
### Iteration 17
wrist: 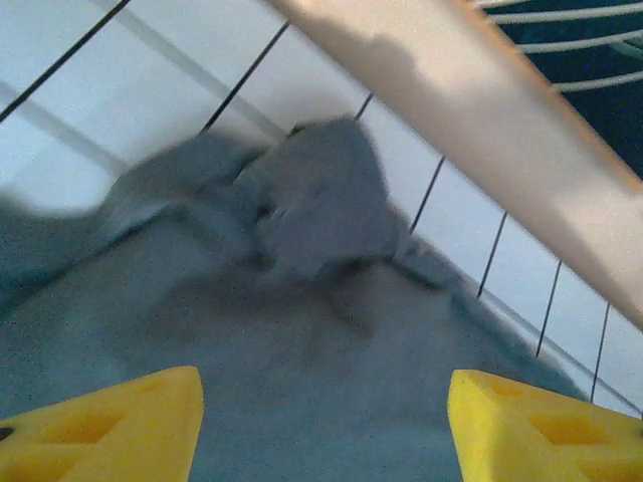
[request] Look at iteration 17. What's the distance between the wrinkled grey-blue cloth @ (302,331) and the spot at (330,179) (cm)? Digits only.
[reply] 11.5

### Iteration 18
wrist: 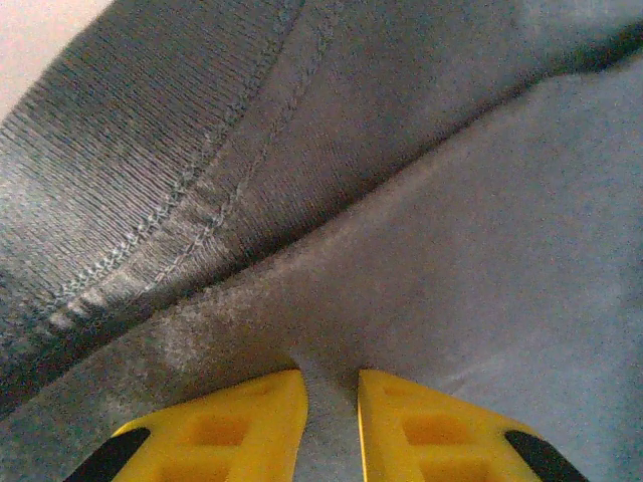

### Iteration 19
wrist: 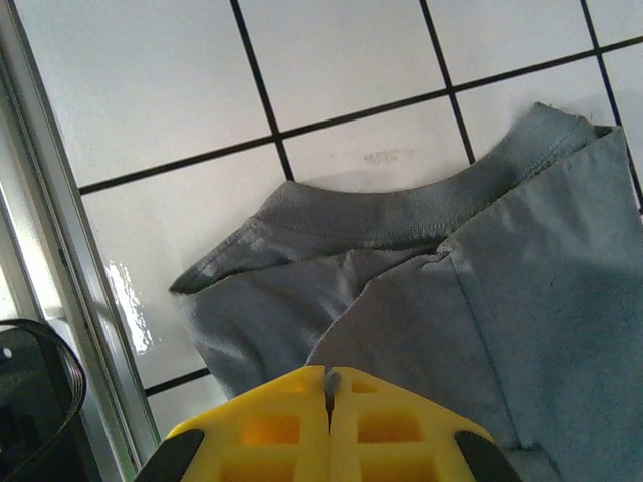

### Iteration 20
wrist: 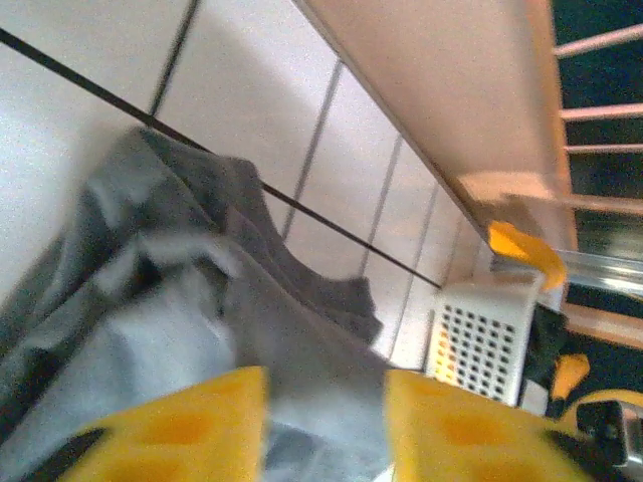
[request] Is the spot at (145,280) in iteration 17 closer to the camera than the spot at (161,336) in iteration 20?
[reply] no

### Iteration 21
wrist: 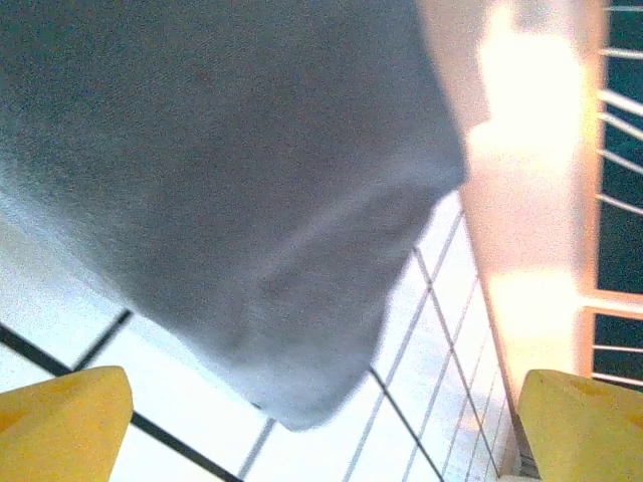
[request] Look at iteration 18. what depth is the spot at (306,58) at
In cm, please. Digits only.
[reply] 7.1
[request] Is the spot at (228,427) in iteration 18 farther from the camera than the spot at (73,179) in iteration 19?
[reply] no
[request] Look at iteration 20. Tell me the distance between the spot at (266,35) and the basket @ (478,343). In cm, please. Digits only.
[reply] 34.8
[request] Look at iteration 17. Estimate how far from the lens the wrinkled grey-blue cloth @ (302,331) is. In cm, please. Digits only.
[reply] 27.0
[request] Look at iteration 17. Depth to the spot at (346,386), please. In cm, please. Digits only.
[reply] 28.1
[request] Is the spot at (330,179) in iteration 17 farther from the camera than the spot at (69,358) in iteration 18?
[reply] yes
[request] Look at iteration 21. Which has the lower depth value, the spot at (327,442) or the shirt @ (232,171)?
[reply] shirt @ (232,171)
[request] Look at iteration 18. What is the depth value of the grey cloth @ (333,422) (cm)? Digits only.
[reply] 9.6
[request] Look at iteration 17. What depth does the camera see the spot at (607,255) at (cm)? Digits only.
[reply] 44.7
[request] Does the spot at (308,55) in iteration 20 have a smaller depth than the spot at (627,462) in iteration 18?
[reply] no
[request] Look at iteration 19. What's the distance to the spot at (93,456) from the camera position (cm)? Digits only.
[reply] 18.3
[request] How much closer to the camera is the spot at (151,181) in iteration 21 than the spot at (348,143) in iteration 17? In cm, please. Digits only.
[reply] 20.1
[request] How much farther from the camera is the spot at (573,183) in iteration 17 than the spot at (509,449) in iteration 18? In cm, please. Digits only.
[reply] 32.7
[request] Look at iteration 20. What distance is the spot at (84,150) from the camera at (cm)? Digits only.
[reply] 14.4
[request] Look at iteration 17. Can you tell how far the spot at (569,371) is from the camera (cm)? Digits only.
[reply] 43.8
